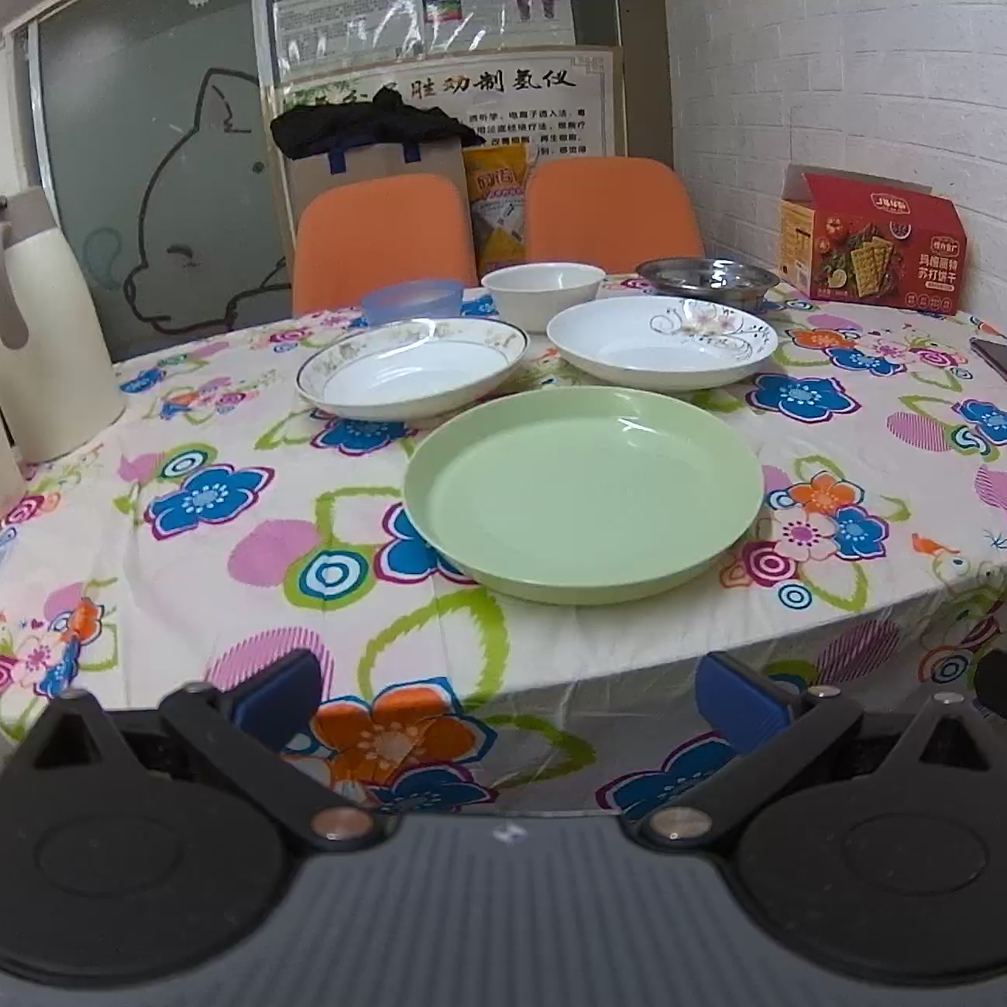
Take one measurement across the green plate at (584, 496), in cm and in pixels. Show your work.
Real size ~ 17.7 cm
Edge pixels: (403, 496), (763, 496)
Size in pixels = 763 - 403 = 360 px
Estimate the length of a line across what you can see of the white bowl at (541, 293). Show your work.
Real size ~ 9.1 cm
Edge pixels: (492, 300), (594, 297)
Size in pixels = sqrt((594 - 492)**2 + (300 - 297)**2) = 102 px
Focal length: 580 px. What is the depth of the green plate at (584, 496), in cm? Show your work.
Depth = focal length * real size / size in pixels = 580 * 17.7 / 360 = 28.5 cm
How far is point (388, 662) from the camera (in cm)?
21.8
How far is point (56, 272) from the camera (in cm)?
36.1
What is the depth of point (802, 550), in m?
0.250
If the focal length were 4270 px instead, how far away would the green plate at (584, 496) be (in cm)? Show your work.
Depth = focal length * real size / size in pixels = 4270 * 17.7 / 360 = 209.9 cm
